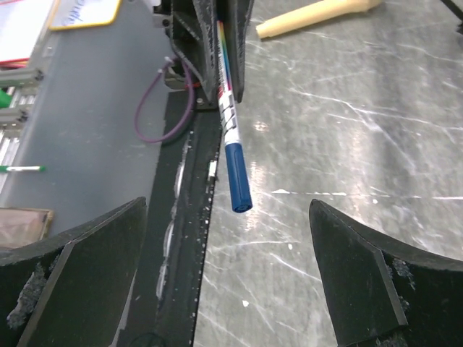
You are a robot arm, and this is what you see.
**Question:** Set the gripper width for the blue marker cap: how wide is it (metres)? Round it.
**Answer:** 0.01 m.

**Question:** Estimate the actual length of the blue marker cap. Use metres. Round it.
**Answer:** 0.04 m.

